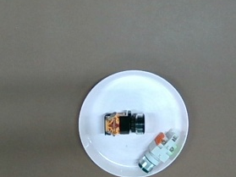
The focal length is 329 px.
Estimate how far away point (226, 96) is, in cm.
57.0
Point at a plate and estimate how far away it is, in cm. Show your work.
Position in the image: (135, 94)
Opposite edges: (78, 124), (188, 124)
Span in pixels = 188 − 78 = 110 px
Actual span ≈ 18.7 cm
Distance from the camera = focal length × actual span ÷ span in pixels = 329 × 18.7 ÷ 110 = 55.9 cm
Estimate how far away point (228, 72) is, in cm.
56.6
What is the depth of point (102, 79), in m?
0.558
